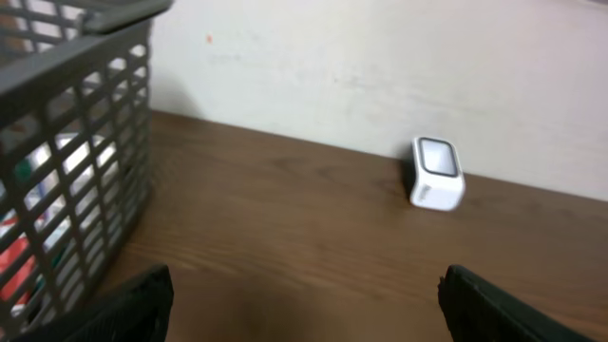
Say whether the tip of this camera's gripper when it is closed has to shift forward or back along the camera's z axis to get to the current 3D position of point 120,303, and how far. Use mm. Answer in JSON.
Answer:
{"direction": "back", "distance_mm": 25}

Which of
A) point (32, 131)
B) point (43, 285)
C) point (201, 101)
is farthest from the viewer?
point (201, 101)

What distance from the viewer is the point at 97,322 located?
0.063 m

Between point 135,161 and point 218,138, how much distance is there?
0.276 m

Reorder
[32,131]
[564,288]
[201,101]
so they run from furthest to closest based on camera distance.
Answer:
[201,101] > [564,288] > [32,131]

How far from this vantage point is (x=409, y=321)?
385mm

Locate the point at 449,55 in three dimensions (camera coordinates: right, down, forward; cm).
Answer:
(25.4, -20.5, 54.2)

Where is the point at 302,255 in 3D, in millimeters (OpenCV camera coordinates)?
(-5, 117, 433)

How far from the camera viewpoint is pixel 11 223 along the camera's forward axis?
7.40 inches

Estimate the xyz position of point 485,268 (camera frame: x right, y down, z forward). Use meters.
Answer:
(0.281, 0.152, 0.478)

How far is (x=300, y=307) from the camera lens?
0.374 m

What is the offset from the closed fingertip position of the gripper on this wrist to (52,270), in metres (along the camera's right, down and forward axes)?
(-0.193, 0.042, 0.138)

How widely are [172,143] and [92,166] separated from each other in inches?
12.84

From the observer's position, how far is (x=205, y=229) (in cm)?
43.7

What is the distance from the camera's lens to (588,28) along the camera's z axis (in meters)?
0.501

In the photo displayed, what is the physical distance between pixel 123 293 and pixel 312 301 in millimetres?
340

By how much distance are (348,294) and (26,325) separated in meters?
0.318

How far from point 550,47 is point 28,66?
0.687 metres

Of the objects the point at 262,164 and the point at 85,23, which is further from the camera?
the point at 262,164

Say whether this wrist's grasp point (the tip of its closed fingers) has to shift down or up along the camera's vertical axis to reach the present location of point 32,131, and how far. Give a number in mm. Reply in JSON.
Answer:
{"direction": "up", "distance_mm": 58}

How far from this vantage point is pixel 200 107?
647mm

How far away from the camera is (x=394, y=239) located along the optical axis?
48.8 cm

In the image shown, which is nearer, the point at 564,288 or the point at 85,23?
the point at 85,23

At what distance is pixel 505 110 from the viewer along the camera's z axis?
1.945 ft

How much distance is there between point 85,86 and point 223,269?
0.260m

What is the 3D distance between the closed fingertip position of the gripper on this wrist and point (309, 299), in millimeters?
315

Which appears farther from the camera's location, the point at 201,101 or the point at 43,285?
the point at 201,101
